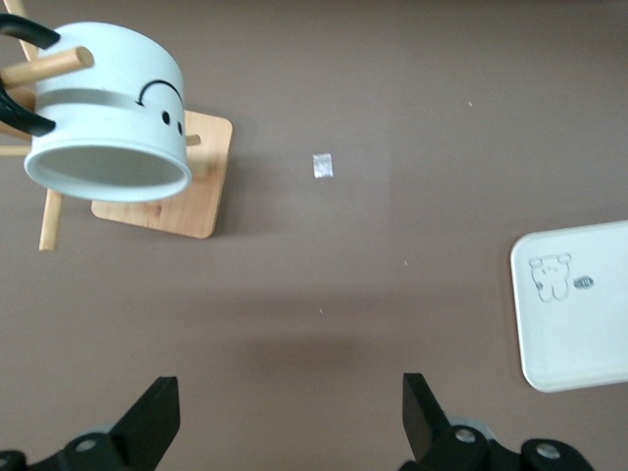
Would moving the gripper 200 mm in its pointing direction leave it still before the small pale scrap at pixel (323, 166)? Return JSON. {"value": true}
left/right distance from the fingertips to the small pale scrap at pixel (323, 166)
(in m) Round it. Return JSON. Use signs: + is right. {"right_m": 0.02}
